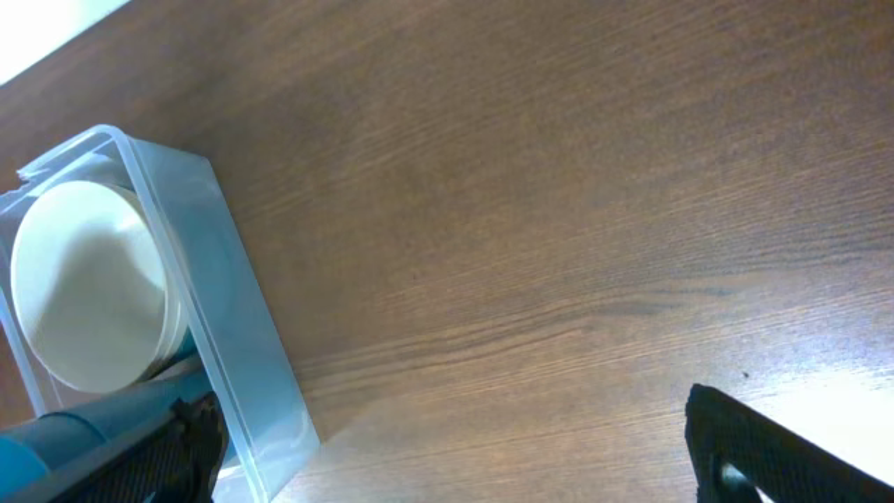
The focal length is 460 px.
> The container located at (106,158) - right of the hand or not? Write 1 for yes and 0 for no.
0
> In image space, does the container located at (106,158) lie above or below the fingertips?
Above
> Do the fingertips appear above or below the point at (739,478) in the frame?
Above
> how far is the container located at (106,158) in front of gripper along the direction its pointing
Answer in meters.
Approximately 0.273 m
